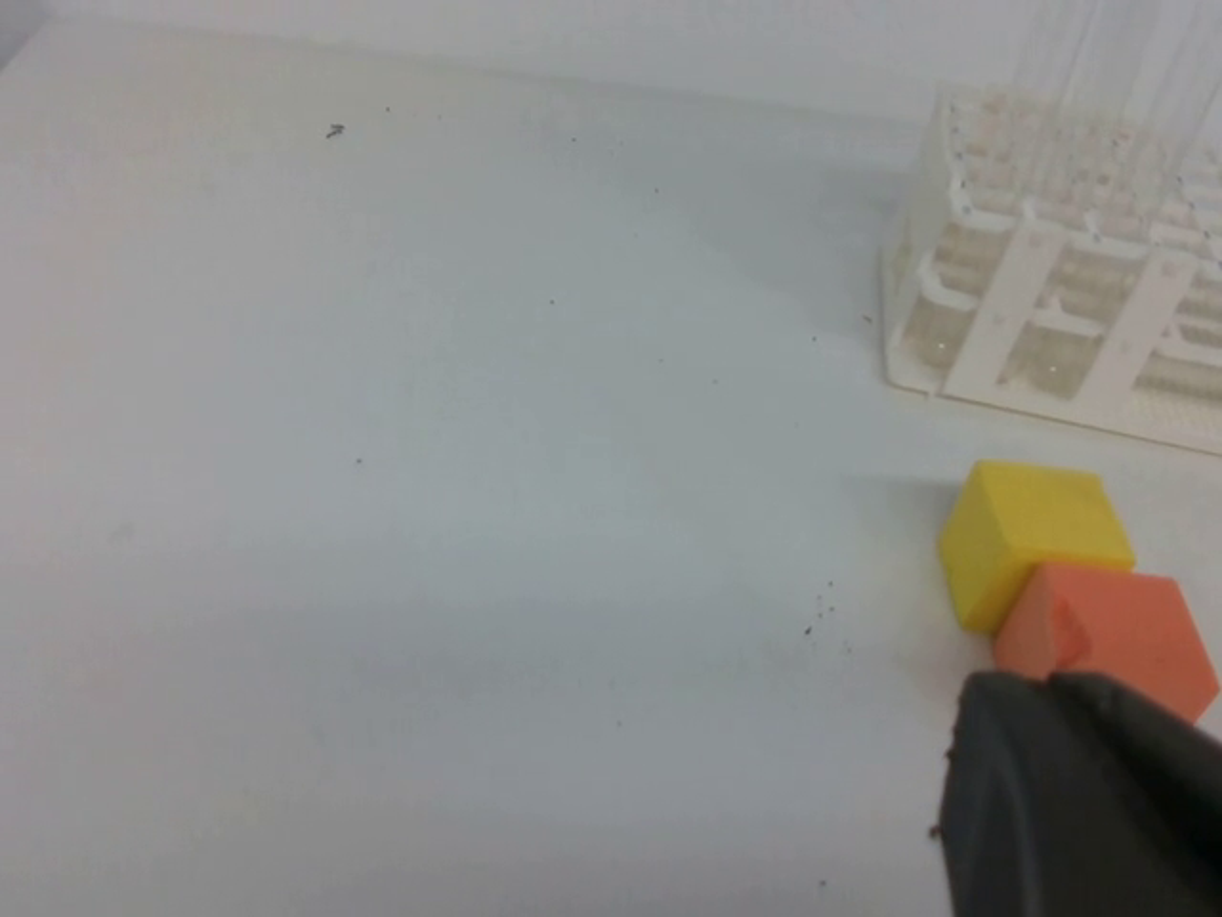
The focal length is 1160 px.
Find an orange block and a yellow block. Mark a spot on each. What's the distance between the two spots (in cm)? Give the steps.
Orange block: pixel (1121, 625), depth ~ 26.9 cm
Yellow block: pixel (1020, 516), depth ~ 29.5 cm
Offset across the image ~ 2.8 cm
Depth offset = 29.5 - 26.9 = 2.6 cm
Distance = sqrt(offset across the image**2 + depth offset**2) = sqrt(2.8**2 + 2.6**2) = 3.8 cm
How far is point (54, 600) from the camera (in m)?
0.279
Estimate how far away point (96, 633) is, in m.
0.271
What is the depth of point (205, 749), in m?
0.248
